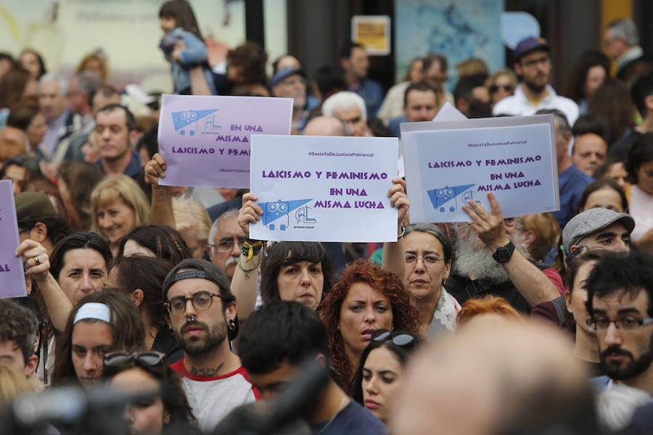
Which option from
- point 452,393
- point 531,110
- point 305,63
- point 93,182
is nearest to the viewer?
point 452,393

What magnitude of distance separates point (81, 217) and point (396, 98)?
7380mm

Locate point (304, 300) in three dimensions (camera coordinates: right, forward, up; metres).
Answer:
(-0.13, 11.73, -0.48)

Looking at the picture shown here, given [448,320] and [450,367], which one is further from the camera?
[448,320]

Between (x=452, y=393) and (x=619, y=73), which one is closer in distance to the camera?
(x=452, y=393)

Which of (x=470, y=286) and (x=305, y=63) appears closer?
(x=470, y=286)

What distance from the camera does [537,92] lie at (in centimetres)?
2039

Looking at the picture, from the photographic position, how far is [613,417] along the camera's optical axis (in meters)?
5.83

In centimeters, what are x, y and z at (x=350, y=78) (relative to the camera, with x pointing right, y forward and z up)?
(29, 2505, 170)

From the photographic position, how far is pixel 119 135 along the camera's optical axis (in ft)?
57.9

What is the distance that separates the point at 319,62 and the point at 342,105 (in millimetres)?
9551

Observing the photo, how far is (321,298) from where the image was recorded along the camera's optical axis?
12031 mm

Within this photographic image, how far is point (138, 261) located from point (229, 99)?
5.86ft

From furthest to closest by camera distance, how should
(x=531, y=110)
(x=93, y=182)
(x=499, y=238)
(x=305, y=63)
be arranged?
(x=305, y=63), (x=531, y=110), (x=93, y=182), (x=499, y=238)

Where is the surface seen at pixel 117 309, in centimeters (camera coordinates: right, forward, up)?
(-100, 981, -44)

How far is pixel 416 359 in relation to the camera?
411cm

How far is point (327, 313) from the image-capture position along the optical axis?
36.3 ft

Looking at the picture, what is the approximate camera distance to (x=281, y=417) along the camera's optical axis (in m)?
3.68

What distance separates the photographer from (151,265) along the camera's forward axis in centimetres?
1154

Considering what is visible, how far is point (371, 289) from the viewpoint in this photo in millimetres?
10891

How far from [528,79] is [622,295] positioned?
40.3ft

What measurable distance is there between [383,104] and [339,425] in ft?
56.5

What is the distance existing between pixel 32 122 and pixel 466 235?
35.8 feet
